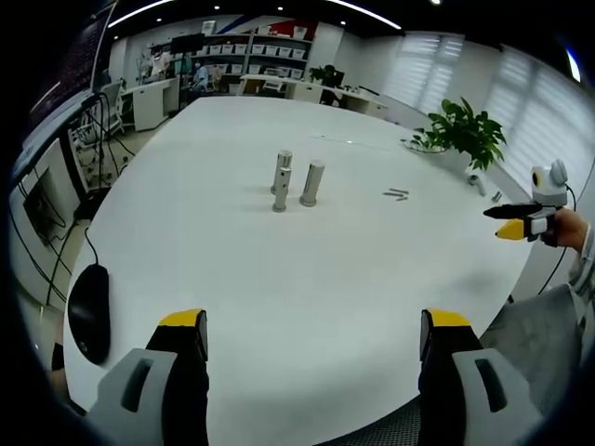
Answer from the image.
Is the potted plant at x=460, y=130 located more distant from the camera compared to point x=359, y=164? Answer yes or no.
Yes.
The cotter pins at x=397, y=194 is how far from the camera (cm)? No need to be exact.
38 centimeters.
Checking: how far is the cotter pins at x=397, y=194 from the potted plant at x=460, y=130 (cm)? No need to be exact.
61 centimeters.
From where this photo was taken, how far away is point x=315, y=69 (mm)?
2441 millimeters.
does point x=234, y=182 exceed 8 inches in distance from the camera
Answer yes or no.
Yes.
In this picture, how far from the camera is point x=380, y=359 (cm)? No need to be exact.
15 centimeters.
